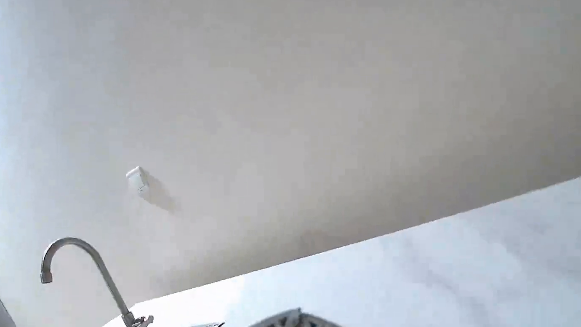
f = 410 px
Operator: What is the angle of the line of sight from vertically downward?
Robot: 89°
